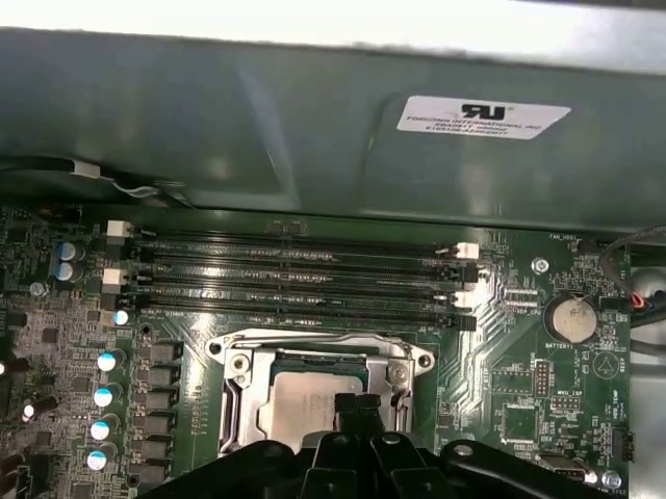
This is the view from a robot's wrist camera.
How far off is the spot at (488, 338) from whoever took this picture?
approx. 18.8 cm

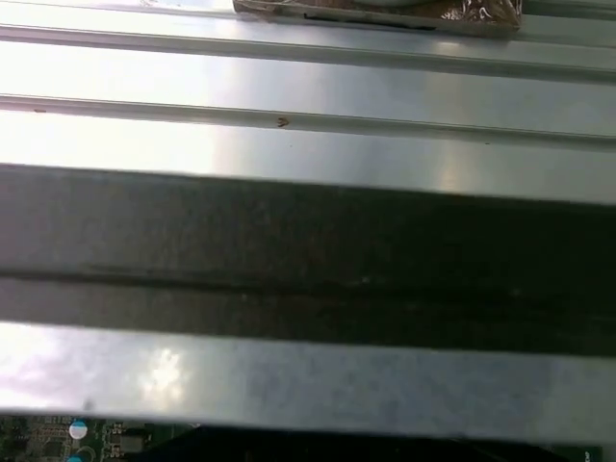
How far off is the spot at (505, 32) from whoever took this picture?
approx. 21.3 cm

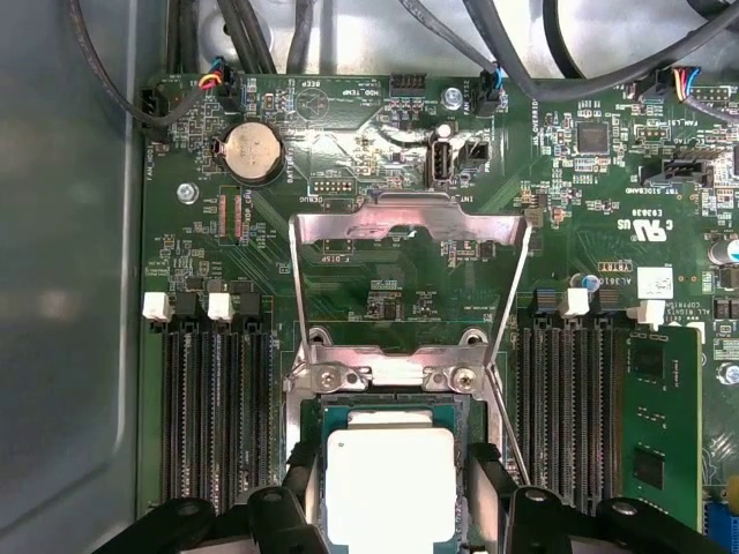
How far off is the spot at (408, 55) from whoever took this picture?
approx. 18.0 cm

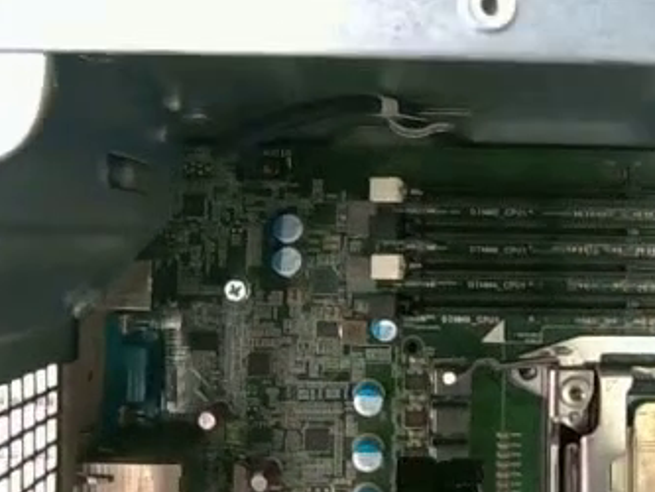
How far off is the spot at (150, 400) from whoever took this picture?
approx. 22.2 cm

